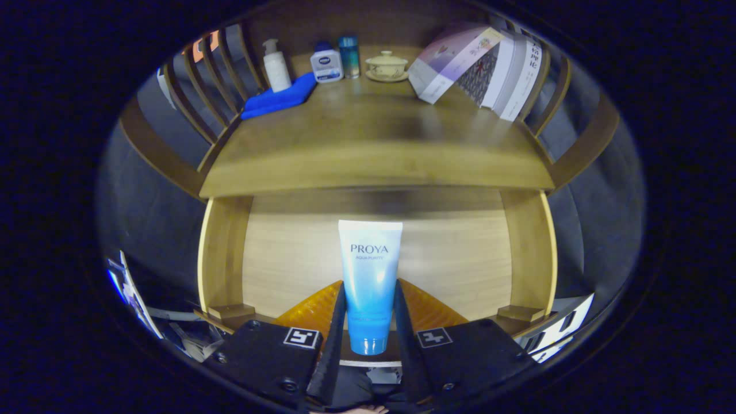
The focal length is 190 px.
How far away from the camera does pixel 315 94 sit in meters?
0.277

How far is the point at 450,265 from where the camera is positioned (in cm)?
25.7

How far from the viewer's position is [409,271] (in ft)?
0.855

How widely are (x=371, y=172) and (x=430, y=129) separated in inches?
4.45

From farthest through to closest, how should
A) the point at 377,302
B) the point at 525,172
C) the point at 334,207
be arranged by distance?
the point at 334,207, the point at 525,172, the point at 377,302

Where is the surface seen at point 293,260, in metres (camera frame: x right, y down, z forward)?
(-0.130, 0.094, 0.272)

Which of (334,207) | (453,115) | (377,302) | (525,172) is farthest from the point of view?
(334,207)

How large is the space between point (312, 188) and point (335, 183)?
0.084 feet

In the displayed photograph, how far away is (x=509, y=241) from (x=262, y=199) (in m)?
0.467

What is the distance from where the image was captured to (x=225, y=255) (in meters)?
0.223

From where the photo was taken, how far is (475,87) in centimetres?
22.4

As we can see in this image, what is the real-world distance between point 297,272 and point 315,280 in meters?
0.034

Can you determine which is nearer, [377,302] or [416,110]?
[377,302]

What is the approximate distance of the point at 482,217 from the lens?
0.283 metres

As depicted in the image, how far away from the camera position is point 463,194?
30.3 centimetres

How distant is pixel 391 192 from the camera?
0.314m

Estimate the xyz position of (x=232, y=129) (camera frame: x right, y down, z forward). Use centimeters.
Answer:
(-27.0, -17.7, 24.1)

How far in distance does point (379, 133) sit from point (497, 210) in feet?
0.839

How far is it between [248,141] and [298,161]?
13.3 cm

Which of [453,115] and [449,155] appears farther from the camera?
[453,115]

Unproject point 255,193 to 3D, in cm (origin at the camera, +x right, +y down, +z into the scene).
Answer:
(-14.1, -2.3, 18.9)

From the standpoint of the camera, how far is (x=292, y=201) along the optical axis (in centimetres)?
31.5

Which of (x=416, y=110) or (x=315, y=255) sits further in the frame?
(x=315, y=255)
